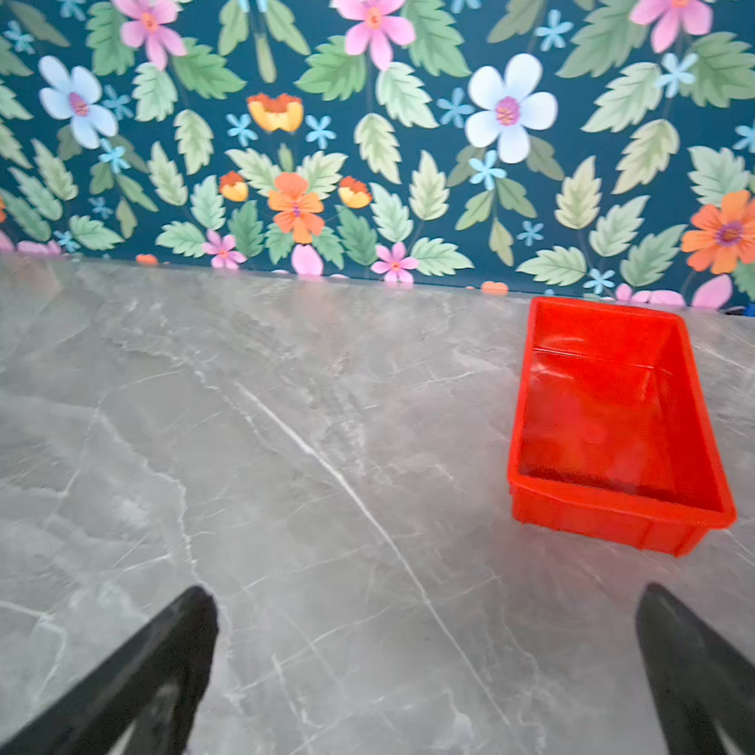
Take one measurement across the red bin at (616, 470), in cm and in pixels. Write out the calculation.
Physical size ≈ 19.3 cm
Edge pixels: (615, 541), (647, 309)
Apparent size = √((647 - 615)² + (541 - 309)²) = 234 px
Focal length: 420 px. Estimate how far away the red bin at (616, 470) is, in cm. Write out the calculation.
Depth = focal length × physical size / apparent size = 420 × 19.3 / 234 = 34.6 cm
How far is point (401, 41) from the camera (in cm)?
38.9
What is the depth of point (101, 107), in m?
0.48
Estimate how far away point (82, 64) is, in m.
0.46
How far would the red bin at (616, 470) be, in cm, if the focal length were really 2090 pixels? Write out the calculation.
Depth = focal length × physical size / apparent size = 2090 × 19.3 / 234 = 172.4 cm
